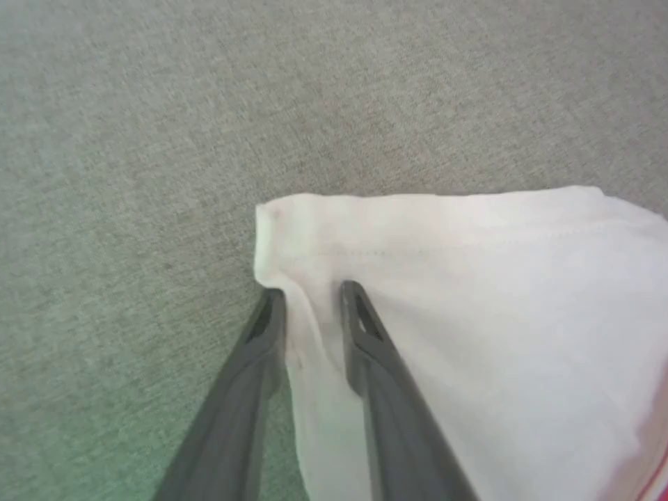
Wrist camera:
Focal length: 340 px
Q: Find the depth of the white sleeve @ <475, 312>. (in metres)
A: It's about 0.114 m away.
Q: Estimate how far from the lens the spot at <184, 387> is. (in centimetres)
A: 9.6 cm from the camera.
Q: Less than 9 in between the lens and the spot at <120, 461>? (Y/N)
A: Y
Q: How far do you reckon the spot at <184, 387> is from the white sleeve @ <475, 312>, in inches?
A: 3.6 in
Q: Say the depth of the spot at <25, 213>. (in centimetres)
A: It's roughly 9.8 cm from the lens.
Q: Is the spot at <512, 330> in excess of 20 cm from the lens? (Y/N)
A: N
